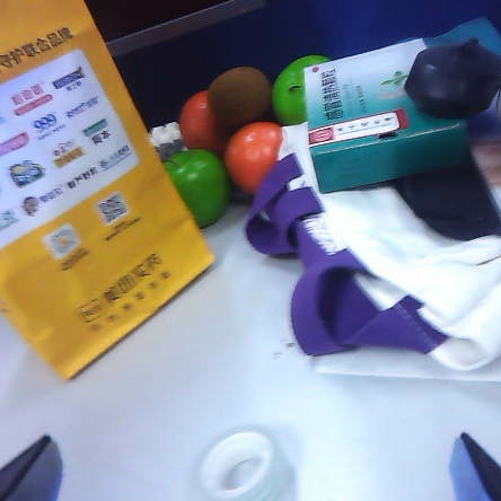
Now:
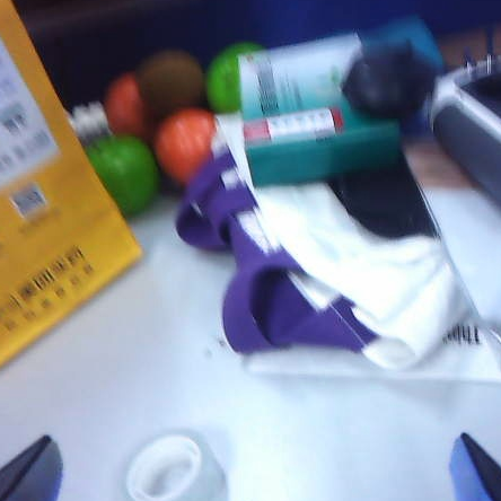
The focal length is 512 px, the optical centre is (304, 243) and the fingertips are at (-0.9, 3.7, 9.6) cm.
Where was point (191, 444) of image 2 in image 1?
[261, 440]
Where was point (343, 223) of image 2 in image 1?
[409, 225]
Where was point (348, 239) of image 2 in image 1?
[414, 240]
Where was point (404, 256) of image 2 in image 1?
[473, 256]
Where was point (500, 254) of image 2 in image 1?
out of view
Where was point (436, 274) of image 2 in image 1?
out of view
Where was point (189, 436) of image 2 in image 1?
[259, 433]
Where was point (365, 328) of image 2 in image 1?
[433, 328]
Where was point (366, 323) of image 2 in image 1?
[434, 323]
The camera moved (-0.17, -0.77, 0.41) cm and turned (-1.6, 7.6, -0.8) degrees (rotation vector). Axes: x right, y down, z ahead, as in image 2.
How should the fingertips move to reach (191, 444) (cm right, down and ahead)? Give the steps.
Same point in image 1: (261, 440)
Lens distortion: small
Corrected for the turn = (261, 440) rotated by (1.6, -7.6, 0.8) degrees = (190, 426)
Disparity in y = 426 − 444 = -18 px
Pixels from centre = 426 − 243 = 183 px
Depth = (focal length × move down − pixels from centre × move ahead) ÷ disparity = (512 × (-0.77) − 183 × 0.41) ÷ (-18) = (-394.24 − 75.03) ÷ (-18) = -469.27 ÷ (-18) = 26.1 cm
Right of the camera = (x − centre x) × depth ÷ focal length = (191 − 304) × 26.1 ÷ 512 = -5.8 cm
Down from the camera = (y − centre y) × depth ÷ focal length = (444 − 243) × 26.1 ÷ 512 = 10.2 cm
Offset = (right, down, depth) − fingertips = (-5.8, 10.2, 26.1) − (-0.9, 3.7, 9.6) = (-4.9, 6.5, 16.5) cm
Between the fingers? no
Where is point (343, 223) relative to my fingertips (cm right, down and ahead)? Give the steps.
Same point in image 1: (409, 225)
Lens distortion: small
Corrected for the turn = (409, 225) rotated by (1.6, -7.6, 0.8) degrees = (340, 212)
Disparity in y = 212 − 223 = -11 px
Pixels from centre = 212 − 243 = -31 px
Depth = (focal length × move down − pixels from centre × move ahead) ÷ disparity = (512 × (-0.77) − (-31) × 0.41) ÷ (-11) = (-394.24 − (-12.71)) ÷ (-11) = -381.53 ÷ (-11) = 34.7 cm
Right of the camera = (x − centre x) × depth ÷ focal length = (343 − 304) × 34.7 ÷ 512 = 2.6 cm
Down from the camera = (y − centre y) × depth ÷ focal length = (223 − 243) × 34.7 ÷ 512 = -1.4 cm
Offset = (right, down, depth) − fingertips = (2.6, -1.4, 34.7) − (-0.9, 3.7, 9.6) = (3.5, -5.1, 25.1) cm
Between the fingers? no
